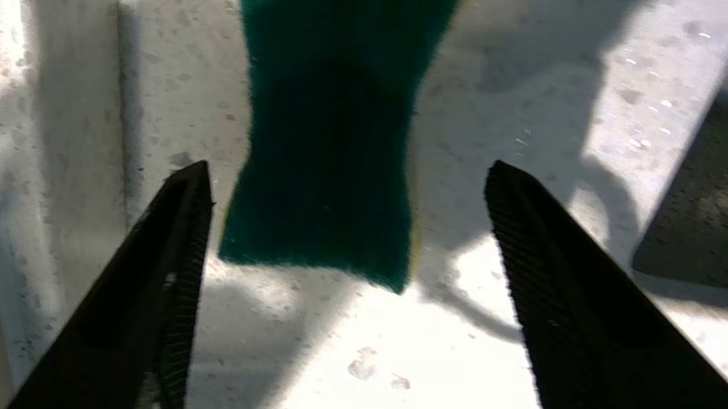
the green sponge at (337, 99) camera range ... 0.149 m
nearest pick (the spot at (156, 105), the spot at (406, 360)) ... the spot at (156, 105)
sensor-to-spot at (638, 156) distance ... 0.173 m
